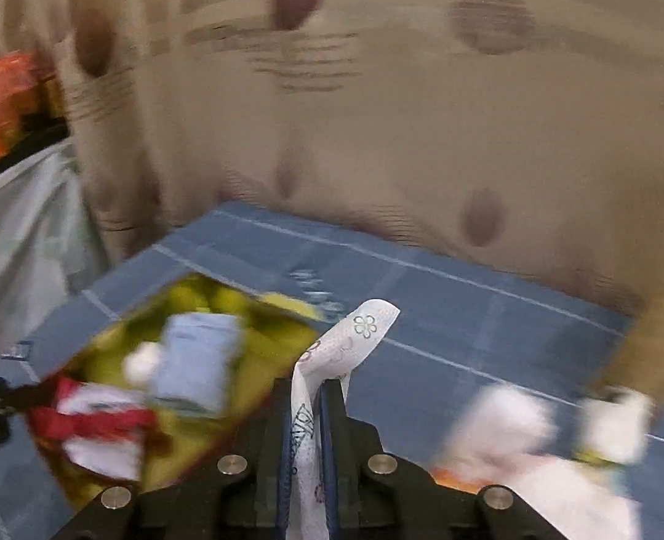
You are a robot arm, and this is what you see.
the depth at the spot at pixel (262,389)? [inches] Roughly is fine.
12 in
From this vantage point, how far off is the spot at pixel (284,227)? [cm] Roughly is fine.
54 cm
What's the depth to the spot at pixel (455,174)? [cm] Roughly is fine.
42 cm
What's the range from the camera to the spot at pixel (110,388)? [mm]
274 mm
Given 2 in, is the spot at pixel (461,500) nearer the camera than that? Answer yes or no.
No
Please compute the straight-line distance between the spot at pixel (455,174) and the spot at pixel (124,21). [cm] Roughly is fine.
61 cm
